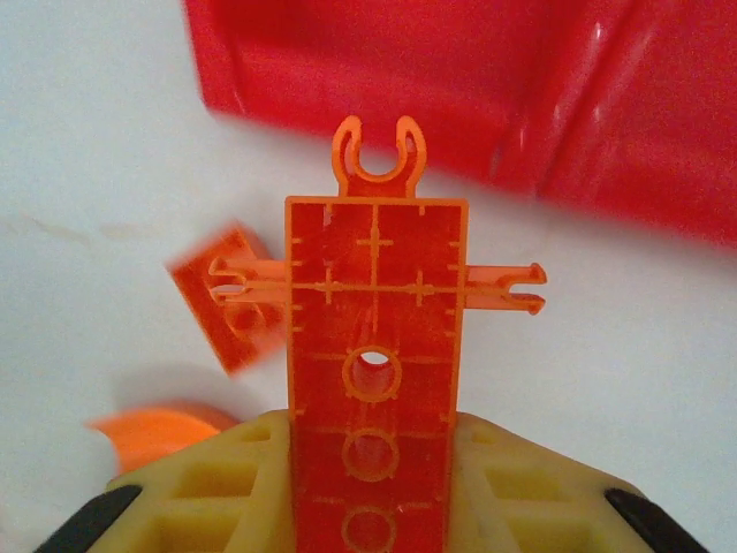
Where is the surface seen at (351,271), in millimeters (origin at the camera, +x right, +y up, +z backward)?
(-3, 1, -81)

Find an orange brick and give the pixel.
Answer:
(232, 302)

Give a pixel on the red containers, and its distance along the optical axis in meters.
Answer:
(461, 93), 0.137 meters

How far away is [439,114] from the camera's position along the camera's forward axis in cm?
13.9

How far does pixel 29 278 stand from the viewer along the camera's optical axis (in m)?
0.197

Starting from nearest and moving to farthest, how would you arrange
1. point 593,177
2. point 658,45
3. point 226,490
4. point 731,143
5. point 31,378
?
point 226,490, point 658,45, point 593,177, point 731,143, point 31,378

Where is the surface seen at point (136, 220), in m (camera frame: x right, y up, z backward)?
(-0.099, 0.024, -0.193)

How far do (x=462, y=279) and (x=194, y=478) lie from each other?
53mm

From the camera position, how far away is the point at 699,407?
166mm

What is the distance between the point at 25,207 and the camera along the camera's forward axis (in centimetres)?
19.8

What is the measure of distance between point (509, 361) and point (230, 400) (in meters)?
0.113

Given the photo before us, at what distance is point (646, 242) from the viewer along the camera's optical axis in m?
0.171

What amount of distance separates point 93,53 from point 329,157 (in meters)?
0.118

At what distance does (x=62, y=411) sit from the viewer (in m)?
0.192

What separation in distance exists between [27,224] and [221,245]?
10.3 cm

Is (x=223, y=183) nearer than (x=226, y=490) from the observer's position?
No

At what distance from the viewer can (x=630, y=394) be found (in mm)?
169

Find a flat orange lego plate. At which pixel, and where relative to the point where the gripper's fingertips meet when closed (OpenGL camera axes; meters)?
[374, 334], offset (0.000, 0.023, 0.015)

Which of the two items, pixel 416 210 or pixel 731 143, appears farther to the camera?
pixel 731 143

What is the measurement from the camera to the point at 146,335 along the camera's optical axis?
0.190 metres
